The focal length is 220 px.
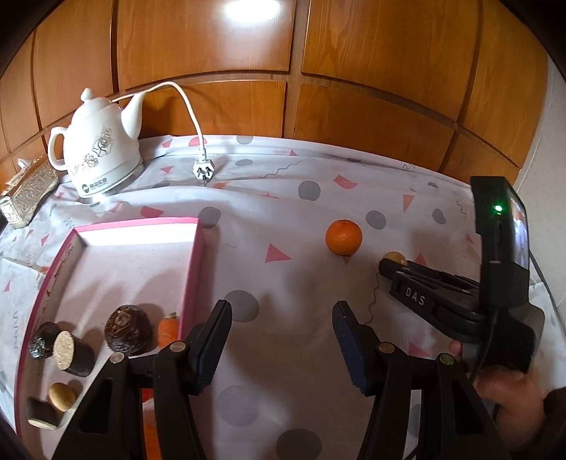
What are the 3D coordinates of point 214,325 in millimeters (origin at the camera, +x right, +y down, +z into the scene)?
(-30, 36, 92)

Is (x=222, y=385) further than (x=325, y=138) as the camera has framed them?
No

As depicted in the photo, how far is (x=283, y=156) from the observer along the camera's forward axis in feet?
1.22

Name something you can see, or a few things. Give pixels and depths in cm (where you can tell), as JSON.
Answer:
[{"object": "patterned box", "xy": [28, 191]}, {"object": "pink-rimmed tray", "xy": [193, 269], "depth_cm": 16.9}]

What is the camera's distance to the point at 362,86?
307 mm

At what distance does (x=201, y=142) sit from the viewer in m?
0.28

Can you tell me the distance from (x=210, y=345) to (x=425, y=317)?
0.399 feet

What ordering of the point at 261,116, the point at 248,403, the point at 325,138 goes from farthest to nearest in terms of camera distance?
the point at 325,138
the point at 261,116
the point at 248,403

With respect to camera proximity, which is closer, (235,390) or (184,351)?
(184,351)

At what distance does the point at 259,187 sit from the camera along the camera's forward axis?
11.27 inches

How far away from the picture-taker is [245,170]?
335 mm

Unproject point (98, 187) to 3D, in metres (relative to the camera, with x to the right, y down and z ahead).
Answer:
(-0.305, -0.099, 0.259)

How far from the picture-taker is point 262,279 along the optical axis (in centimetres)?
19.7

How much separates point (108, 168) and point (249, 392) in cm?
36.5

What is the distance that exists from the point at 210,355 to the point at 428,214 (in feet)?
1.21

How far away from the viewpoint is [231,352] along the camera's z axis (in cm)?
14.7

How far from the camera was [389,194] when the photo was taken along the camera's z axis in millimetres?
298

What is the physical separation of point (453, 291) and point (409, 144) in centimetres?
41.0
